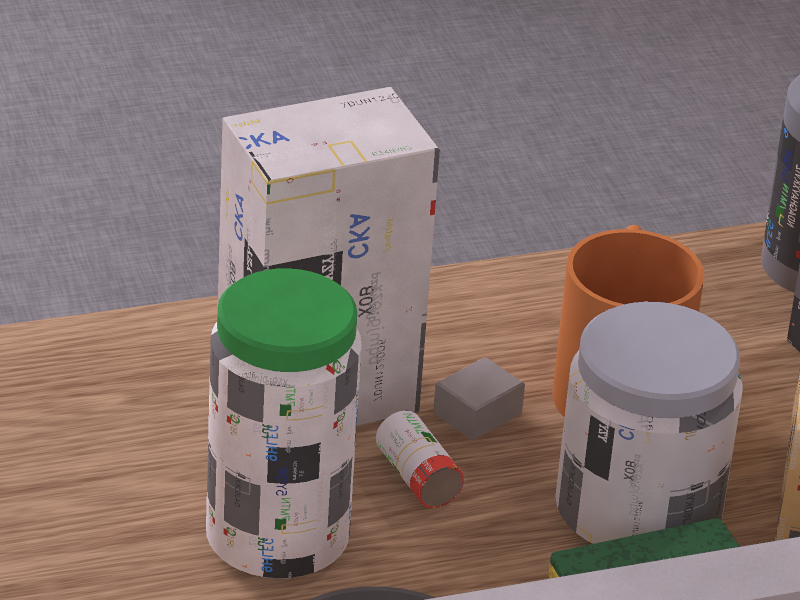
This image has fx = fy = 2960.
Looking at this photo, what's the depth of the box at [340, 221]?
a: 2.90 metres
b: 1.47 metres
b

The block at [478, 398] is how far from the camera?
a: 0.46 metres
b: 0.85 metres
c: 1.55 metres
c

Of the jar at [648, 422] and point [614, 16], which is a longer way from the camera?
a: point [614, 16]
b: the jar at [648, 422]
a

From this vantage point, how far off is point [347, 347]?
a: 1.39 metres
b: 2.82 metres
a

